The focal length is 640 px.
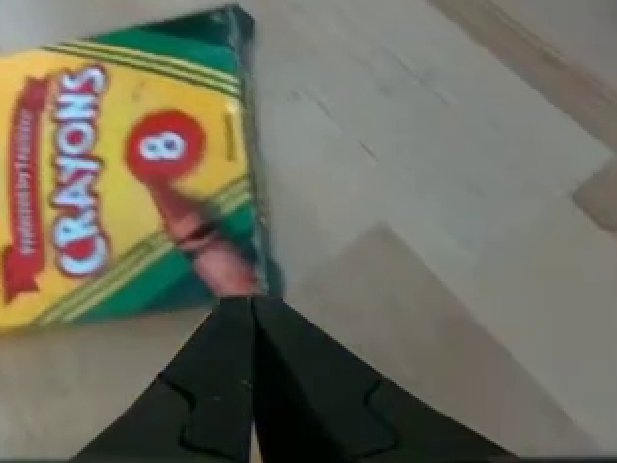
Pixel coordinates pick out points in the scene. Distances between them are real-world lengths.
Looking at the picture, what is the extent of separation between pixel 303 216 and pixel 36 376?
0.07m

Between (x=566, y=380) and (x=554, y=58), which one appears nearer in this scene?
(x=566, y=380)

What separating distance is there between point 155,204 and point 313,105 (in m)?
0.04

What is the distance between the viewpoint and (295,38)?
0.16 metres

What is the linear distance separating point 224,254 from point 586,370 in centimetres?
7.3

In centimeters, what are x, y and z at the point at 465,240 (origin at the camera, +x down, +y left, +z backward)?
(0.2, -3.2, -14.0)

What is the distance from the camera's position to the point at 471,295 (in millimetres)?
137

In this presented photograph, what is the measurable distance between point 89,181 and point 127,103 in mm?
21

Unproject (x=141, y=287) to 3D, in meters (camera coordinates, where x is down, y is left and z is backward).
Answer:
(0.012, 0.037, -0.137)

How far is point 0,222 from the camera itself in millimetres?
143

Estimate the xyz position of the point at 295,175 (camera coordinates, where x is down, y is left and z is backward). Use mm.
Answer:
(-13, 4, -149)

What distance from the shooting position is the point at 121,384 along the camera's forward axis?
136 mm

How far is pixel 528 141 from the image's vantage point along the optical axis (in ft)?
0.48

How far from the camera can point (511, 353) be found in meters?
0.13

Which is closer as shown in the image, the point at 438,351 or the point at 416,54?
the point at 438,351

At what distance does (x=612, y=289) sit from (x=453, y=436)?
82 millimetres

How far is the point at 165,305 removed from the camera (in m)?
0.14

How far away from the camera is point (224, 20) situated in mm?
156

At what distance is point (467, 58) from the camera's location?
0.505ft

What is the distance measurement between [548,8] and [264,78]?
0.217 ft

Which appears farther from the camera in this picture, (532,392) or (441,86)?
(441,86)
